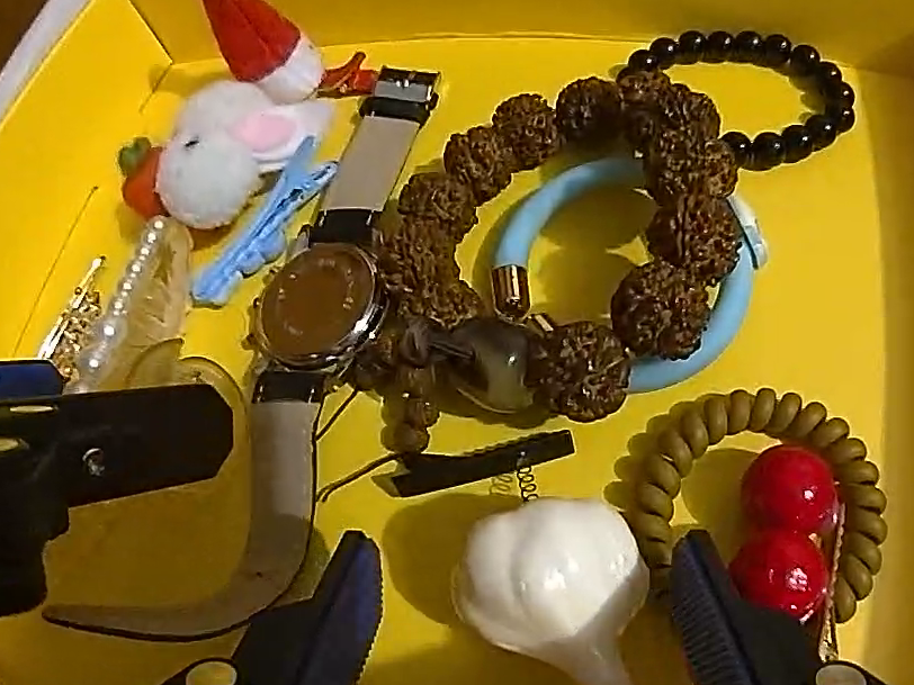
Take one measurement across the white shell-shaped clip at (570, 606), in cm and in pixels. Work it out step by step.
Physical size ≈ 3.2 cm
Endpoints: (453, 593), (637, 614)
Apparent size = √((637 − 453)² + (614 − 593)²) = 185 px
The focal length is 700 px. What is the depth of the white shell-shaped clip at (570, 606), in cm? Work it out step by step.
Distance from the camera = focal length × physical size / apparent size = 700 × 3.2 / 185 = 12.1 cm
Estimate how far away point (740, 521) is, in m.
0.14
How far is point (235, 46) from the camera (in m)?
0.20
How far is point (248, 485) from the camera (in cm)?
16.4
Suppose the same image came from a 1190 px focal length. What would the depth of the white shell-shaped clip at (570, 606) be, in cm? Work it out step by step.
Distance from the camera = focal length × physical size / apparent size = 1190 × 3.2 / 185 = 20.6 cm
